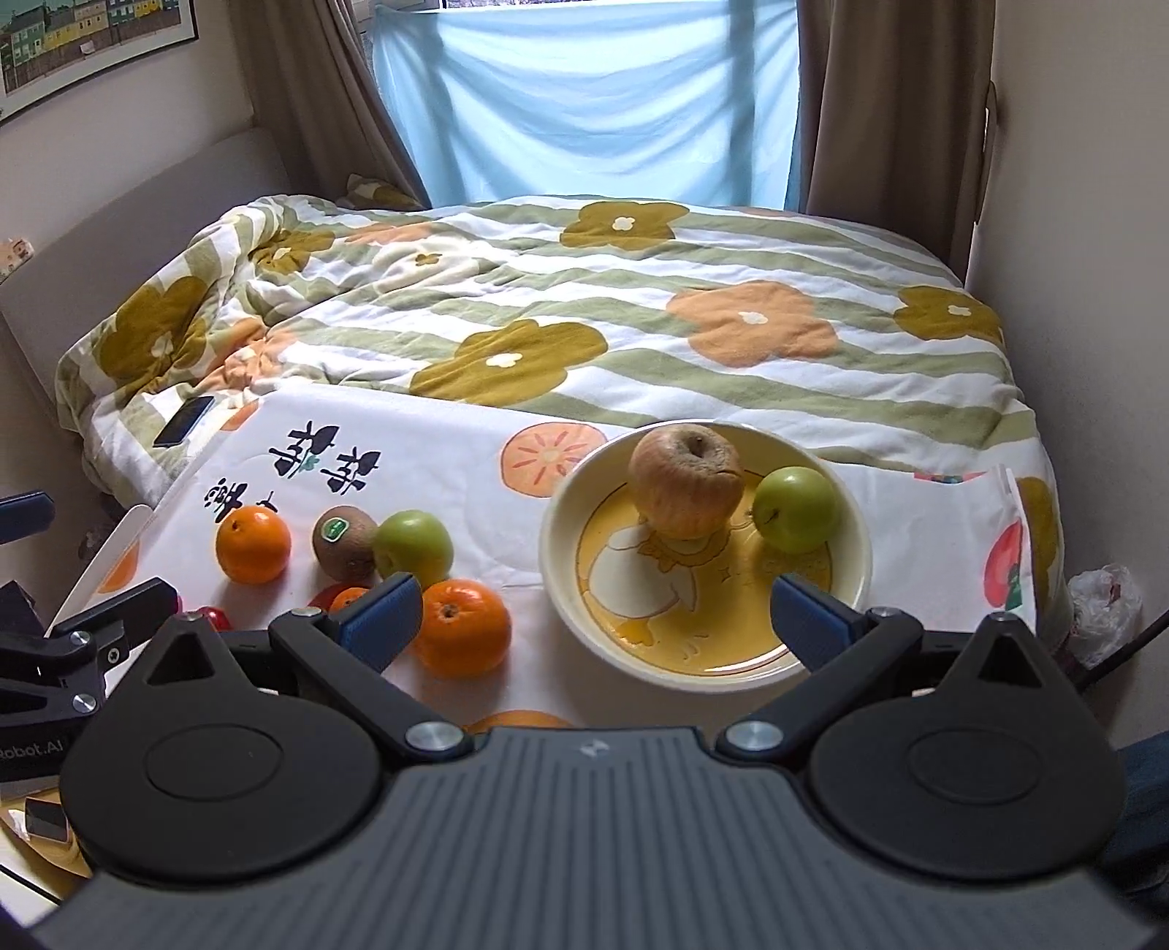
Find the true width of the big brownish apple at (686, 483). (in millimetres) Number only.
68

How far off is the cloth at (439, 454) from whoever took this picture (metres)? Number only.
0.435

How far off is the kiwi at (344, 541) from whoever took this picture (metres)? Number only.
0.328

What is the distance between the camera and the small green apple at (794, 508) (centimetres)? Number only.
30.6

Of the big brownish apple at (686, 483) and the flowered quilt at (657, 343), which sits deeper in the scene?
flowered quilt

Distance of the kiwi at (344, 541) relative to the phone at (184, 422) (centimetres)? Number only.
78.2

